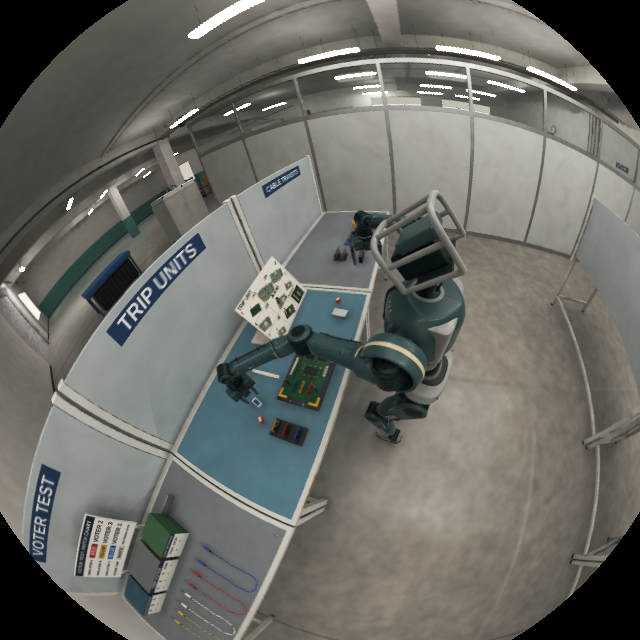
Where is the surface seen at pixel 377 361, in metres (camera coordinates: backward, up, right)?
(-0.530, -0.101, 0.140)

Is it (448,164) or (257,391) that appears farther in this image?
(448,164)

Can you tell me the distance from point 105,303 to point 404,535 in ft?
23.073

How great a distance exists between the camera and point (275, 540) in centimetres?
52.3

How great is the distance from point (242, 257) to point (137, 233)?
47.775ft

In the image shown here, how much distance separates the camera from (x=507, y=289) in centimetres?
208.2

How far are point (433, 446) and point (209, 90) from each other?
28.272 ft

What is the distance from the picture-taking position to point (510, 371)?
1.489 meters

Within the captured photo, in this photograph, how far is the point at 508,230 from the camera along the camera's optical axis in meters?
2.534

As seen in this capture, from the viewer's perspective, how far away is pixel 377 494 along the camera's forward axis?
118.9 centimetres

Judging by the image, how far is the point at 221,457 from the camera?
776 millimetres

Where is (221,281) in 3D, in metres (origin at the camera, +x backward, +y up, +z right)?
(-1.093, 0.202, -0.517)

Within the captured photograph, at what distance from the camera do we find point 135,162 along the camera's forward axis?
603.7cm

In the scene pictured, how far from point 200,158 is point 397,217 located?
188.97 inches

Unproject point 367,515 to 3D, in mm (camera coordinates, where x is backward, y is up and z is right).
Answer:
(-1097, -1329, 323)

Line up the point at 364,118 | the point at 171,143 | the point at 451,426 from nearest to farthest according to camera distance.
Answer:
the point at 451,426 < the point at 364,118 < the point at 171,143

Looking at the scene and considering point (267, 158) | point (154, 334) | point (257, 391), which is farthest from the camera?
point (267, 158)

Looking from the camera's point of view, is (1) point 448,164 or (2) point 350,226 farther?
(1) point 448,164

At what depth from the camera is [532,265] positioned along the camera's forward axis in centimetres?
224.2

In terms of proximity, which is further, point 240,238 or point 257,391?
point 240,238

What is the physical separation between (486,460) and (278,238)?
2278 millimetres

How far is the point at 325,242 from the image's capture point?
1.724 m

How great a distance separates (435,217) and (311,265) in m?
1.236
